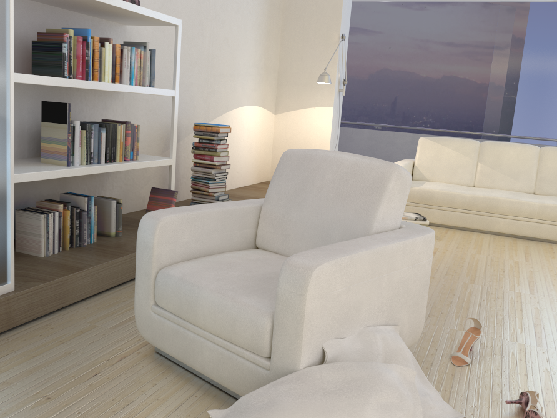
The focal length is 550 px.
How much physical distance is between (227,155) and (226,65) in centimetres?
115

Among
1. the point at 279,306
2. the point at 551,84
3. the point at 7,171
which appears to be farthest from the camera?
the point at 551,84

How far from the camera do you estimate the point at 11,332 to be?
7.80ft

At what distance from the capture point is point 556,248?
16.0ft

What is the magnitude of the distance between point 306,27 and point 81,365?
16.4 ft

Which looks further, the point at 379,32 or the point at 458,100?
the point at 458,100

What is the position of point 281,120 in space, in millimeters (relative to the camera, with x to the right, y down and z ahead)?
(41, -1037, 6504)

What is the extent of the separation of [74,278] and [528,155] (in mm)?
4666

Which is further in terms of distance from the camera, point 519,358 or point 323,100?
point 323,100

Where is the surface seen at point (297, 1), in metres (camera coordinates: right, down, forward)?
(0.22, -2.35, 6.23)

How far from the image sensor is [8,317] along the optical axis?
7.74 feet

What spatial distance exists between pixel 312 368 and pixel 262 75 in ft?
15.6

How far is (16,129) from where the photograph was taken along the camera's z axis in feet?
10.2

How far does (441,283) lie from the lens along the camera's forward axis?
3.57 meters

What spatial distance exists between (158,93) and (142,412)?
224 centimetres

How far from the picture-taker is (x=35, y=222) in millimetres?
2898

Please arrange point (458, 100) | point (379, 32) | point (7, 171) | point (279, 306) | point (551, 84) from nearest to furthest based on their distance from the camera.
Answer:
point (279, 306) → point (7, 171) → point (551, 84) → point (379, 32) → point (458, 100)

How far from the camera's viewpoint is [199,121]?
4959 mm

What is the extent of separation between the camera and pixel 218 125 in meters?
4.41

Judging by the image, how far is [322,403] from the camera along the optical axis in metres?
1.62

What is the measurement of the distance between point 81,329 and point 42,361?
12.7 inches

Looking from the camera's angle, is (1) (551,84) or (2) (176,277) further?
(1) (551,84)

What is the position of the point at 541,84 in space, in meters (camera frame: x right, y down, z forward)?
(3.68, -1.75, 7.73)
